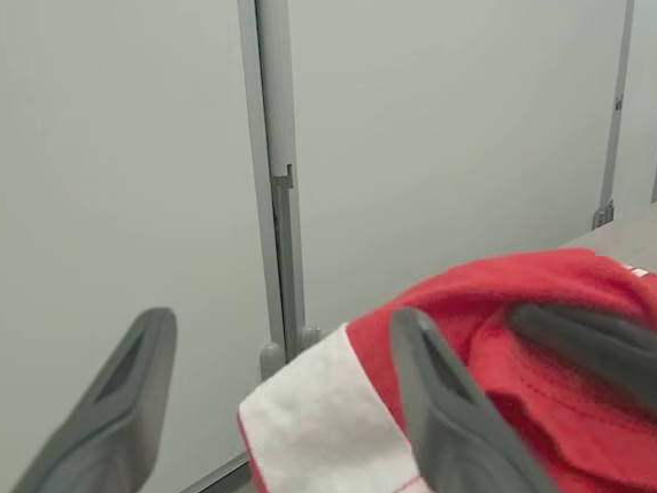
> Is the spot at pixel (438, 308) nearer the camera than the spot at pixel (512, 140), or is it the reverse?
the spot at pixel (438, 308)
> Please estimate how far the spot at pixel (427, 359) lies from the spot at pixel (311, 222). Measure in cm.
75.7cm
> In three-dimensional space, how far apart are the spot at pixel (512, 140) and the spot at pixel (371, 451), in cm?
111.6cm
> distance from camera to the spot at pixel (427, 359), in cm?
9.0cm
